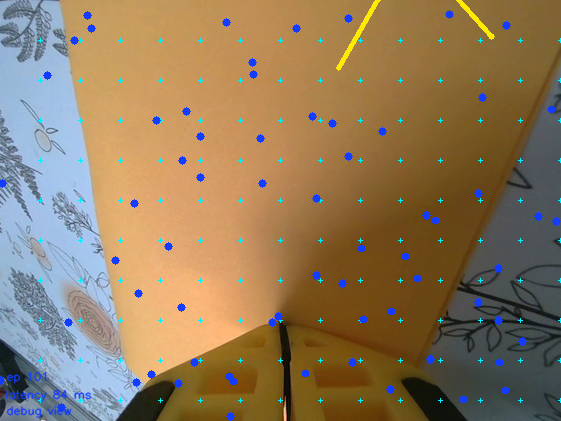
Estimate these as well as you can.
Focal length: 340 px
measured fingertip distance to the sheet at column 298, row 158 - 2.1 inches.
